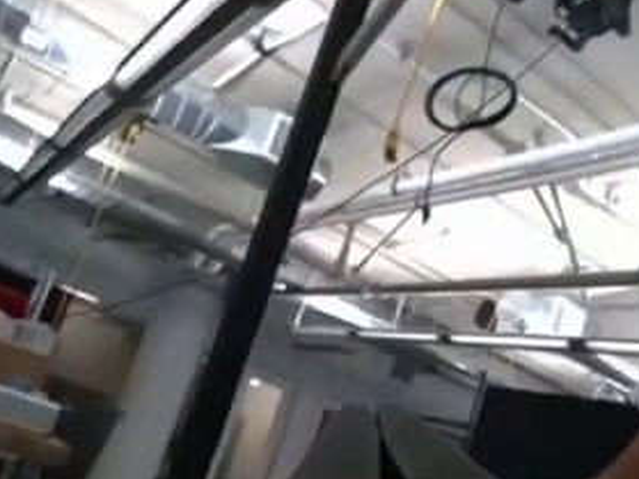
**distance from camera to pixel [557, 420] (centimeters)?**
254.9 centimeters

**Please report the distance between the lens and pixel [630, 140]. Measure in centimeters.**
313.9 centimeters

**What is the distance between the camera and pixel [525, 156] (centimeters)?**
359.3 centimeters

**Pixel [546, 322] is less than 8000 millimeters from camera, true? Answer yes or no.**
Yes

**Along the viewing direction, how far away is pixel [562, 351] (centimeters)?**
503.4 centimeters

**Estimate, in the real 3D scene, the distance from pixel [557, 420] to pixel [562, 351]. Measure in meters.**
2.622 meters

